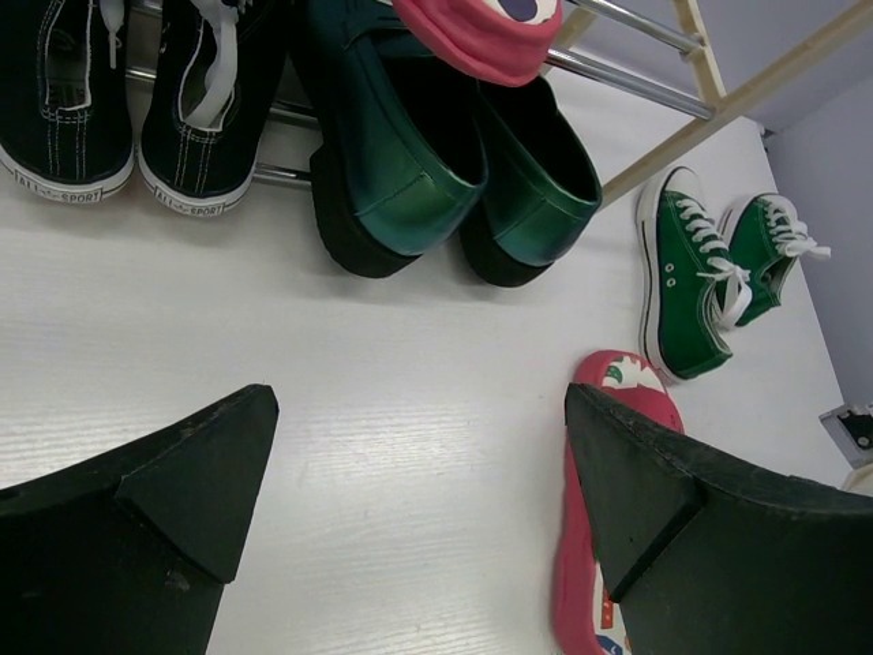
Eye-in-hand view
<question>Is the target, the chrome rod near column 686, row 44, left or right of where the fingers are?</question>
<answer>right</answer>
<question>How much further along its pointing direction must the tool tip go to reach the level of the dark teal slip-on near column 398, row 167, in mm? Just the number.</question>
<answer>188</answer>
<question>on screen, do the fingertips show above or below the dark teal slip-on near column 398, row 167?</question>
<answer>Below.</answer>
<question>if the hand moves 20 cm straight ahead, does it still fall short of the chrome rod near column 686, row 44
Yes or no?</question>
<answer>Yes.</answer>
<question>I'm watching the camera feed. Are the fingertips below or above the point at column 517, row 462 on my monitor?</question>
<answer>Above.</answer>
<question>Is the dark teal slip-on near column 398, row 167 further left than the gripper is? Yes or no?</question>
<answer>Yes.</answer>
